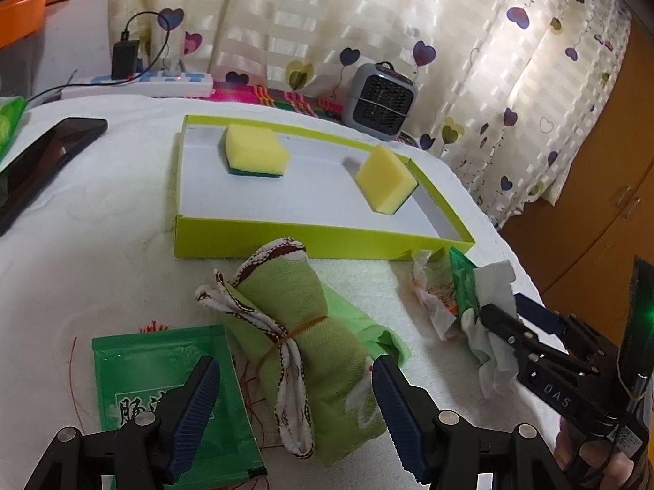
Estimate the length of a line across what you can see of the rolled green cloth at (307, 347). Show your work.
Physical size ≈ 4.8 cm
Edges: (259, 376), (346, 324)
Size in the image = √((346 - 259)² + (376 - 324)²) = 101 px
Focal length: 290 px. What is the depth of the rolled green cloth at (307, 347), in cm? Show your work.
Depth = focal length · physical size / size in the image = 290 · 4.8 / 101 = 13.8 cm
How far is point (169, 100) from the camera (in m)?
0.31
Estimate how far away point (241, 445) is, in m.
0.12
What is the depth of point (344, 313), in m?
0.18
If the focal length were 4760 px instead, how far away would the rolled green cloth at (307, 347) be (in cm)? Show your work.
Depth = focal length · physical size / size in the image = 4760 · 4.8 / 101 = 226.2 cm
